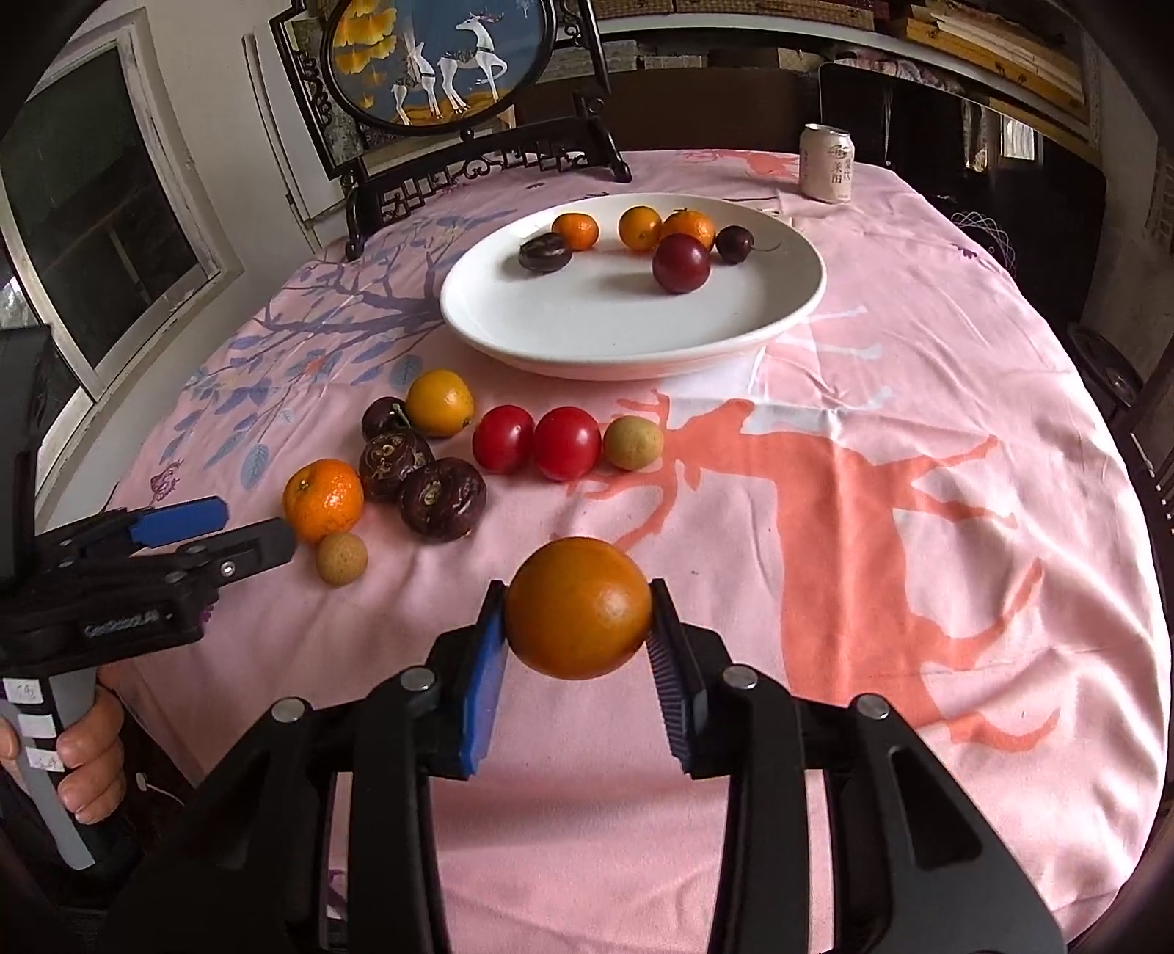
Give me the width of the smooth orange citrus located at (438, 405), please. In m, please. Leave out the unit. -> 0.035
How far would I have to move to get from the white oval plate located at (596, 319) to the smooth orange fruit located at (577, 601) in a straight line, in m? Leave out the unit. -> 0.213
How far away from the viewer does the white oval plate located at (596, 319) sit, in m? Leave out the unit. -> 0.270
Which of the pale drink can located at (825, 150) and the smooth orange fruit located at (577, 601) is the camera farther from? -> pale drink can
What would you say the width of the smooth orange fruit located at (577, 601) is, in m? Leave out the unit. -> 0.036
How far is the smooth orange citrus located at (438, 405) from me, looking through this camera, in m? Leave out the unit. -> 0.219
